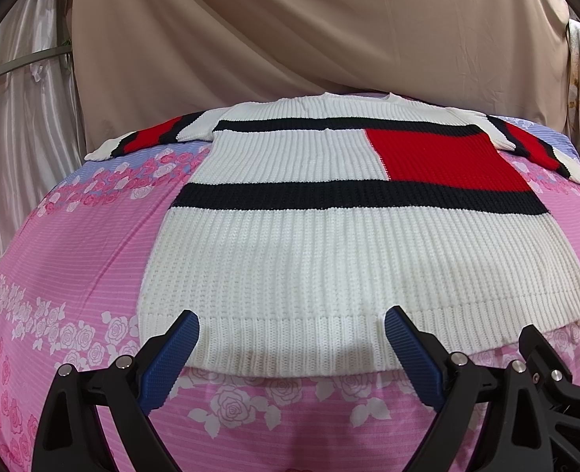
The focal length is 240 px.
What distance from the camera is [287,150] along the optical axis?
0.314m

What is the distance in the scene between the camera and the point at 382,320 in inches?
5.42

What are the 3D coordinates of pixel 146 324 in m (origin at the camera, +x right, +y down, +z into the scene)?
(-0.105, 0.063, 0.147)

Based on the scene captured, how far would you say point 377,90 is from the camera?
49.8cm

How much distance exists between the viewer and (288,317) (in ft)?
0.485

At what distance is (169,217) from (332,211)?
0.538ft

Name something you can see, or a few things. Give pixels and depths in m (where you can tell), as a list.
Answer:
- white knit sweater (331, 260): 0.176 m
- beige curtain (291, 43): 0.425 m
- pink floral bed sheet (75, 260)
- silvery drape (15, 122)

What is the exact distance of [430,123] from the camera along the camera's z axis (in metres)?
0.356

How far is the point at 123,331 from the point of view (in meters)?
0.150

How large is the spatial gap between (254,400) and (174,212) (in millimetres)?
198

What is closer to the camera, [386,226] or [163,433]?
[163,433]

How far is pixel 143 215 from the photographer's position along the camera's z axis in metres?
0.244

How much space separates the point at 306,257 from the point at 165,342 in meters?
0.122

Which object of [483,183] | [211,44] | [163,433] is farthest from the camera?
[211,44]

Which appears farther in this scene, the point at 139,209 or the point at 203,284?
the point at 139,209

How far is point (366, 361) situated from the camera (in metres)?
0.122

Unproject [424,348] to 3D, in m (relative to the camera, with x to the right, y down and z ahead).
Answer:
(0.050, 0.041, 0.073)

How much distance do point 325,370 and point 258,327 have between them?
49mm
